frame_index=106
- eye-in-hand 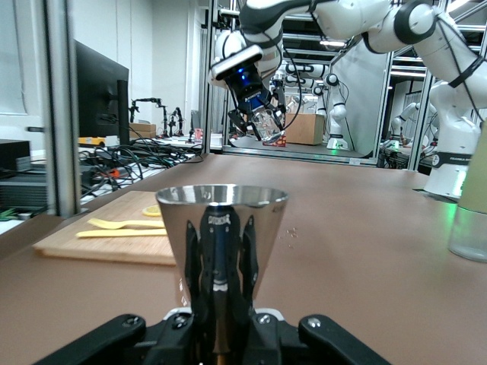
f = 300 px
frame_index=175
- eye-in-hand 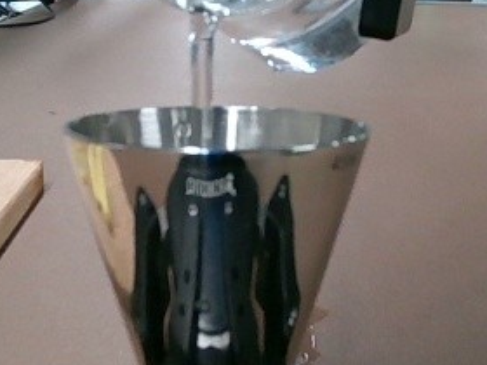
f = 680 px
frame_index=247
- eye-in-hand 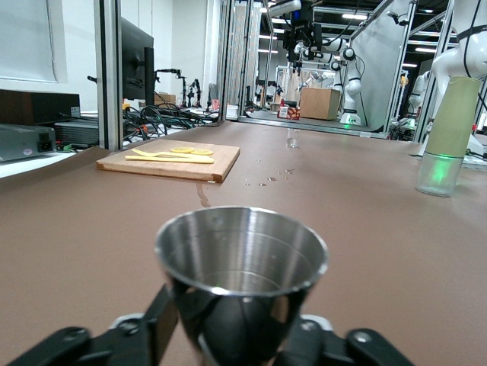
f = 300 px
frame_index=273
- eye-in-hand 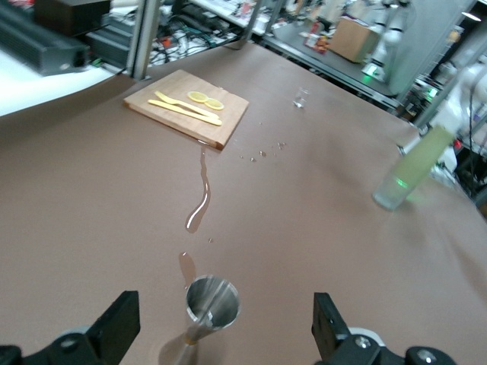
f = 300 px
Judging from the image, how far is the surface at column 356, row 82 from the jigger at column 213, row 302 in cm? Around 235.3 cm.
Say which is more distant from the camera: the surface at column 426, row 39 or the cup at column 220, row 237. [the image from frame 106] The surface at column 426, row 39 lies farther out.
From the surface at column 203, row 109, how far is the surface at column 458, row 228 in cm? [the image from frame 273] Straight line: 81.0 cm.
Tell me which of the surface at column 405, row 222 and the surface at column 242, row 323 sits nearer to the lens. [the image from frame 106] The surface at column 242, row 323 is nearer.
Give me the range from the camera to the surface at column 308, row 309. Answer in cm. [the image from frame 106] It's about 32.7 cm away.
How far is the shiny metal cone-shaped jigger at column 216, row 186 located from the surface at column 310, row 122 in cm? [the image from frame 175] About 5.0 cm, straight-line.
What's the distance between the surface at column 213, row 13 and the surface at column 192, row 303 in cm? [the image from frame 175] 9.7 cm or so.
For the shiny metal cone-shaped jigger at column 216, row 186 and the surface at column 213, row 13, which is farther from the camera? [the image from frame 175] The surface at column 213, row 13 is further.
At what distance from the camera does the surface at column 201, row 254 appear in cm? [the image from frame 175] Estimated at 10.0 cm.
